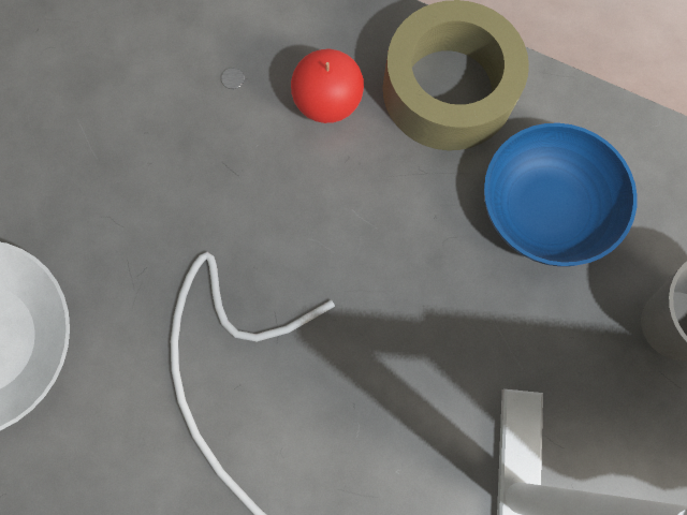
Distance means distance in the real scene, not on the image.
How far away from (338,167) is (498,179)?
0.13m

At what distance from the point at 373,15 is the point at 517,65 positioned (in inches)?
5.73

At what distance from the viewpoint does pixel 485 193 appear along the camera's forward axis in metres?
0.61

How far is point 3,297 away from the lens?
60.7 centimetres

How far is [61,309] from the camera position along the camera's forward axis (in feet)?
1.93

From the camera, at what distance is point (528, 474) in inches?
22.71

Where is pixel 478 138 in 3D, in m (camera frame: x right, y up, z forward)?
(0.113, 0.100, 0.640)

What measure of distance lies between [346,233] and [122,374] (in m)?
0.22

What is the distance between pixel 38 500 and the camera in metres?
0.57

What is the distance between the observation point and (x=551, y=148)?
0.64m

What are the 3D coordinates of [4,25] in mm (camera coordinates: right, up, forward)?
(-309, 212, 674)

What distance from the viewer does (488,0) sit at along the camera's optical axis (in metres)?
1.18

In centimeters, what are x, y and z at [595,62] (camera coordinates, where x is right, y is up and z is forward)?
(39.2, 30.4, 120.0)

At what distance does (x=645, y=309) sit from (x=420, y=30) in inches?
11.40

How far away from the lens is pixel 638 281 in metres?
0.63

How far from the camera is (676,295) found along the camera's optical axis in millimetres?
623
